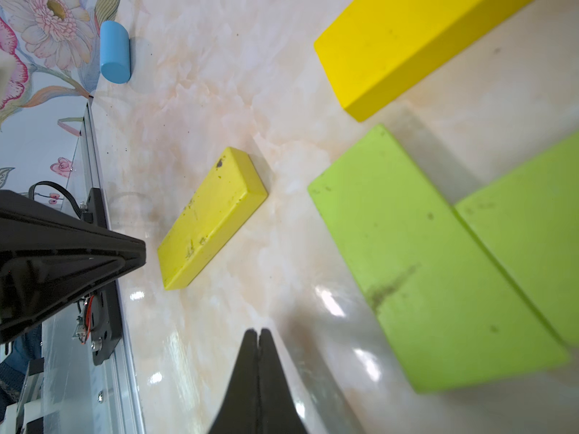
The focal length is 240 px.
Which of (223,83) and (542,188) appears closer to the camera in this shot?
(542,188)

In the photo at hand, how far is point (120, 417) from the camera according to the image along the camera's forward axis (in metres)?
0.21

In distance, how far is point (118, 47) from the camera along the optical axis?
0.24 m

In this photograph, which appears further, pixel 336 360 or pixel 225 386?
pixel 225 386

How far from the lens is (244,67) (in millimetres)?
131

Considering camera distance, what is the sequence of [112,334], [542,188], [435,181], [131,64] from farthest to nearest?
[131,64], [112,334], [435,181], [542,188]

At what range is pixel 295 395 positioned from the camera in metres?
0.10

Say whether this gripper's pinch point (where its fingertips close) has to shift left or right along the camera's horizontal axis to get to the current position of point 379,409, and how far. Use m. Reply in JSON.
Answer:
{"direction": "right", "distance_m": 0.038}

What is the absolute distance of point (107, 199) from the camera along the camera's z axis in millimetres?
277

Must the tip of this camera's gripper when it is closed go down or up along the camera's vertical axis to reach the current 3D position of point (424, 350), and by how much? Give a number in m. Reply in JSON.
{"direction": "up", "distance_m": 0.019}

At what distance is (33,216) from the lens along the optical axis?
0.10m

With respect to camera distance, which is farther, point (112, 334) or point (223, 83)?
point (112, 334)

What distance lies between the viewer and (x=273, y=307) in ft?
0.35

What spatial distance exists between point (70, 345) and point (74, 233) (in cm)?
37.6

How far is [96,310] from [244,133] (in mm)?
256

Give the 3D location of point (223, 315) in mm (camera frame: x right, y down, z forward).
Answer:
(-36, 49, 128)

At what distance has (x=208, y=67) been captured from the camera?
15.3 cm

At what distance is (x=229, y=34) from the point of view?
0.464 ft

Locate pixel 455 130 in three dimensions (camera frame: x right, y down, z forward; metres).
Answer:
(0.046, -0.023, 0.073)

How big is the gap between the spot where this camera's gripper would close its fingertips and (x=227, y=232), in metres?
0.05

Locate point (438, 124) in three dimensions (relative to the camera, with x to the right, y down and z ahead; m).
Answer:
(0.043, -0.025, 0.076)

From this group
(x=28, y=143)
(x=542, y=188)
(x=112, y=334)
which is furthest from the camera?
(x=28, y=143)

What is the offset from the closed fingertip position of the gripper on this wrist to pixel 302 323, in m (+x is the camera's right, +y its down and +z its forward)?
(0.015, -0.009, 0.003)

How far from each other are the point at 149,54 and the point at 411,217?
0.902 feet

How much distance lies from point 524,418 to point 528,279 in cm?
3.4

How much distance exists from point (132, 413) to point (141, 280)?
10.1 cm
